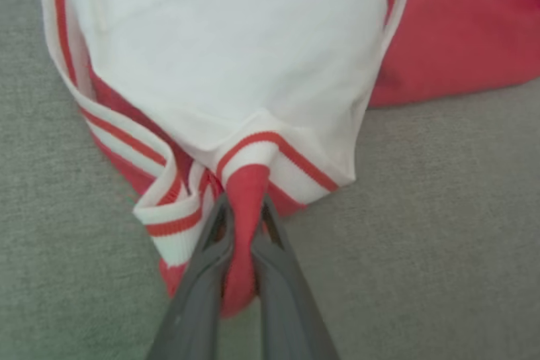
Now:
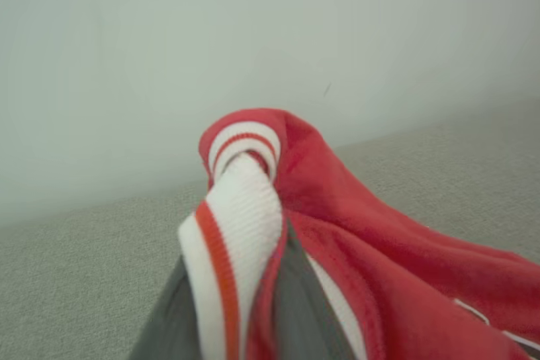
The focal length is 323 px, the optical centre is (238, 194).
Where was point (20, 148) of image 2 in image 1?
out of view
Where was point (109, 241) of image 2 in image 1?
out of view
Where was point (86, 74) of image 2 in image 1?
out of view
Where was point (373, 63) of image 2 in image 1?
out of view
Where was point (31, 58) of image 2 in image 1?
out of view
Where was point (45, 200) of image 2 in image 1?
out of view
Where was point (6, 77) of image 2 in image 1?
out of view
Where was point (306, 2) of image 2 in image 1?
out of view
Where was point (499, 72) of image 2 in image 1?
out of view
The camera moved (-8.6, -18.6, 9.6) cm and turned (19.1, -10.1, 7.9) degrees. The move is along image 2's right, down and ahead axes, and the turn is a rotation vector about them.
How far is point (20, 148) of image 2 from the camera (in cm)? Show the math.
In image 1: out of view, so can't triangulate
Depth ≈ 39.7 cm
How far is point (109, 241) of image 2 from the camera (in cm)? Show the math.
In image 1: out of view, so can't triangulate
Depth ≈ 24.9 cm
